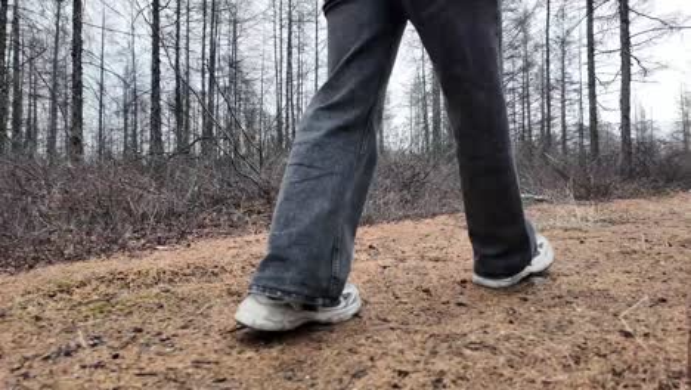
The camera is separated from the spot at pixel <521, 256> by 1.528 meters.
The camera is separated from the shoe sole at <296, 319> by 1.370 meters.
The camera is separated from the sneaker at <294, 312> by 1.369 meters.
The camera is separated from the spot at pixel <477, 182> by 1.486 meters.
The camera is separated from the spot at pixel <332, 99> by 1.409 meters.
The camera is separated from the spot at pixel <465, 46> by 1.421 meters.
